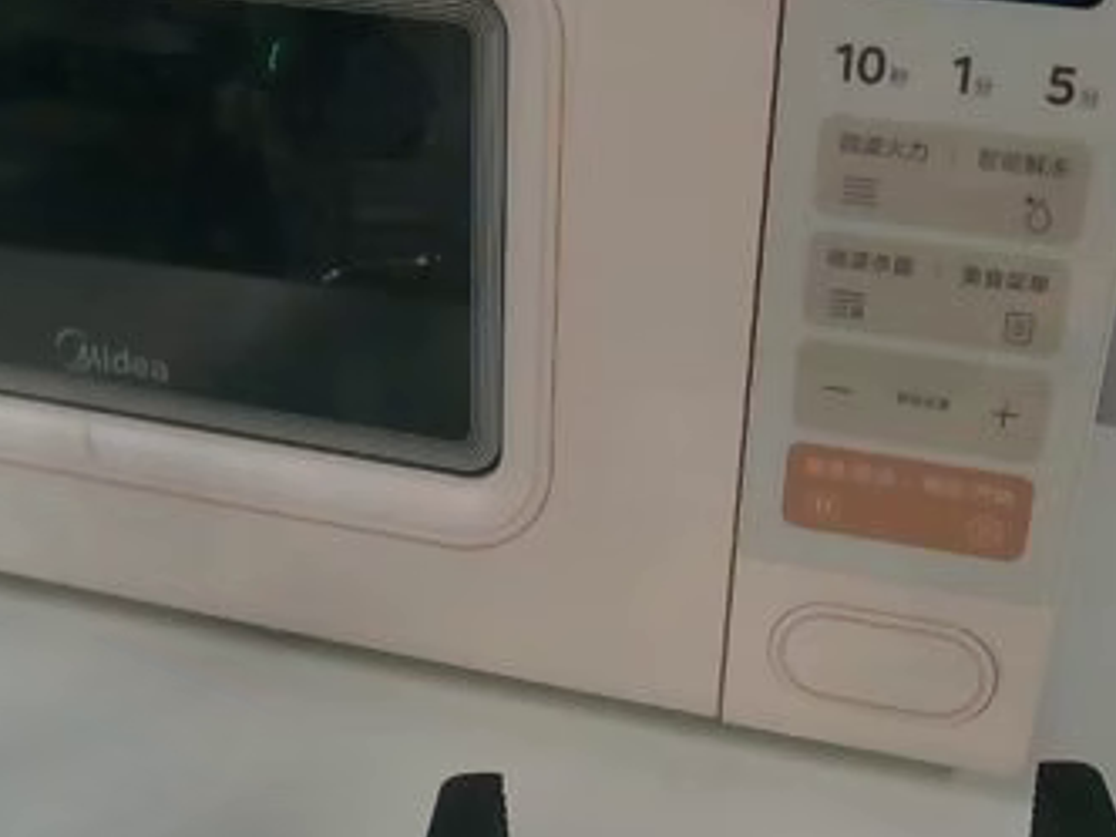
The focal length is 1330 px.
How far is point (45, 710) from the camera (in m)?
0.355
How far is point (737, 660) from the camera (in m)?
0.346
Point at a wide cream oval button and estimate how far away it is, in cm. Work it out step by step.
Position in the image: (879, 657)
Endpoints: (771, 644), (997, 681)
Size in pixels = √((997 − 771)² + (681 − 644)²) = 229 px
True size ≈ 5.7 cm
Distance = focal length × true size / size in pixels = 1330 × 5.7 / 229 = 33.1 cm
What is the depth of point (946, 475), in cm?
31.4
